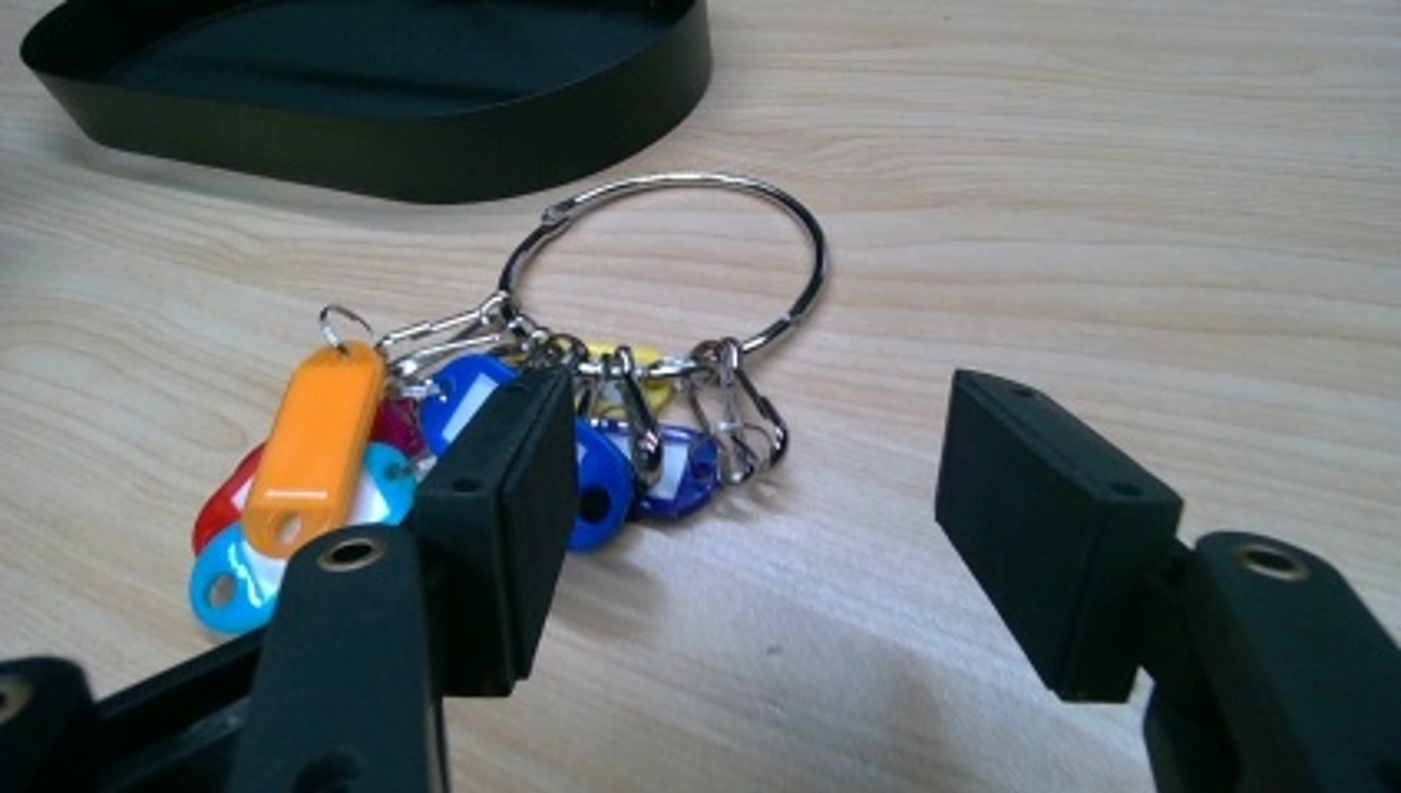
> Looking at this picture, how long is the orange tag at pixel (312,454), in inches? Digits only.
1.8
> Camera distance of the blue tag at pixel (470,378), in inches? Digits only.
5.4
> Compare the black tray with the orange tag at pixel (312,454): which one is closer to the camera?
orange tag
